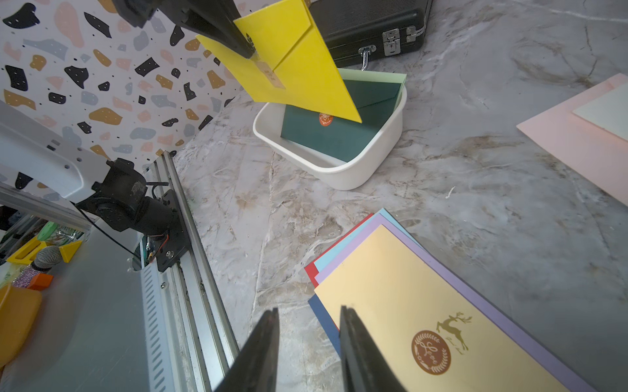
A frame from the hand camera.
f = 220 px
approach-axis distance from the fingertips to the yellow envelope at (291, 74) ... 18.9 centimeters
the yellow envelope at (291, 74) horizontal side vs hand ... left
